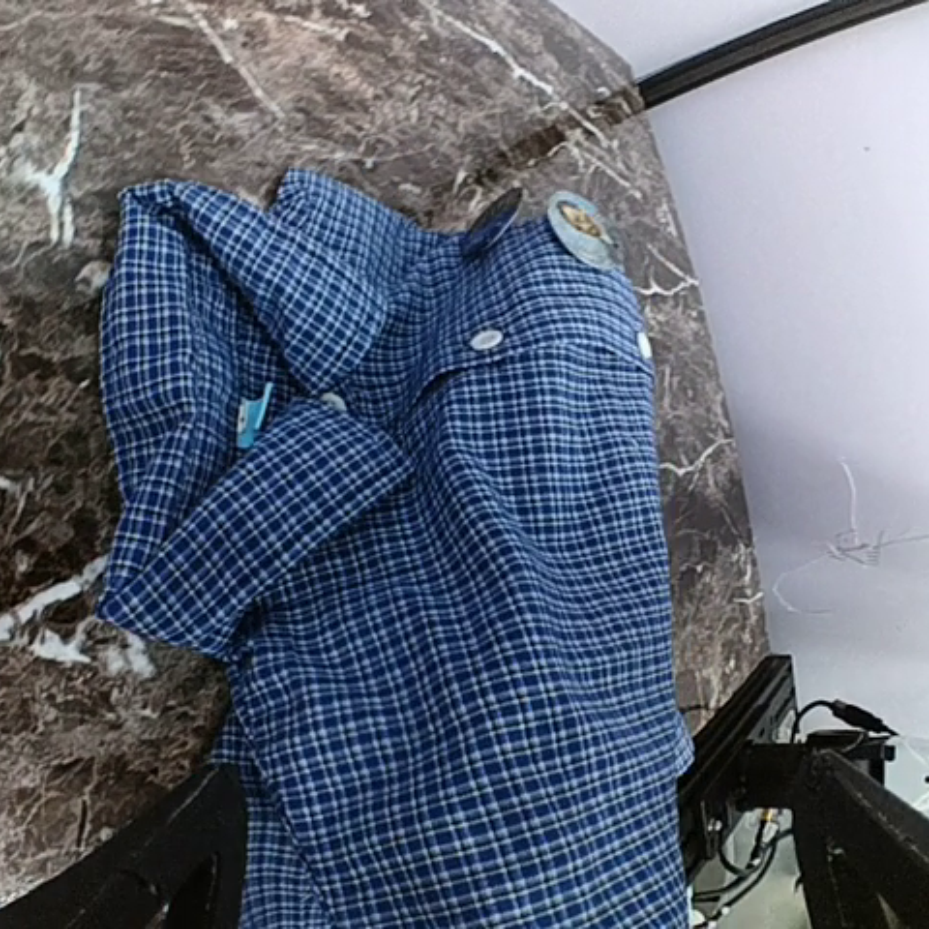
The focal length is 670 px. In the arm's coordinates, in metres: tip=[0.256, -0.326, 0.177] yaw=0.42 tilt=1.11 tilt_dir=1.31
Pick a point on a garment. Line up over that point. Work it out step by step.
Garment: at (420, 579)
Going straight down, the gripper lands at: (130, 733)
Offset right in the picture ≈ 0.067 m
Offset up in the picture ≈ 0.057 m
Picture right, in the arm's axes = (cos(yaw), sin(yaw)) = (cos(0.42), sin(0.42)) = (0.913, 0.408)
Picture up, in the arm's axes = (-sin(yaw), cos(yaw)) = (-0.408, 0.913)
Move = offset right × picture right + offset up × picture up = 0.067 × (0.913, 0.408) + 0.057 × (-0.408, 0.913) = (0.038, 0.079) m
New position = tip + move = (0.256, -0.326) + (0.038, 0.079) = (0.294, -0.247) m
Distance to move = √(0.038² + 0.079²) = 0.088 m
Lined up to begin with (within 0.02 m)? 0.088 ≥ 0.02, so no
